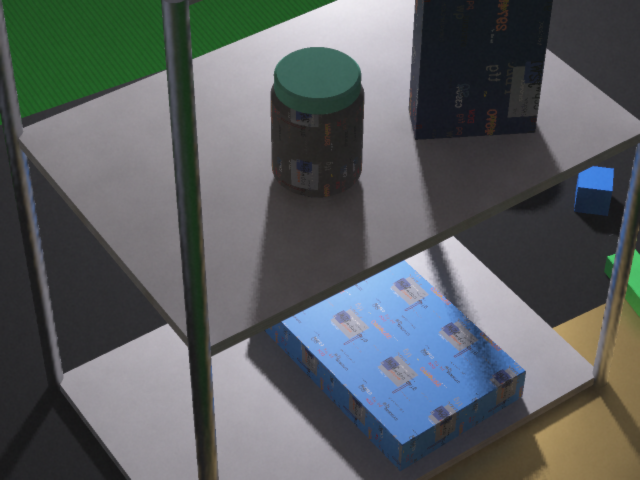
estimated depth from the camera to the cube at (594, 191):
1.58 metres
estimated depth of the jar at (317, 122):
1.11 metres
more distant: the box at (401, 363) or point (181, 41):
the box at (401, 363)
